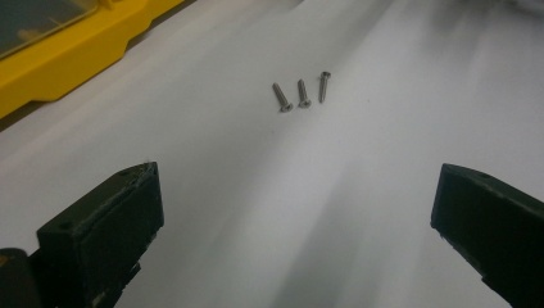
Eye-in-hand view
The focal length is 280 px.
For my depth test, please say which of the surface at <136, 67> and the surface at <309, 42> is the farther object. The surface at <309, 42>
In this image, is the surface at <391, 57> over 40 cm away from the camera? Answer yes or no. No
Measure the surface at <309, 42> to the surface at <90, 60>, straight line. ~15 cm
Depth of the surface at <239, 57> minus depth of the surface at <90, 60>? ~4 cm
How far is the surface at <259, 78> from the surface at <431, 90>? ~13 cm
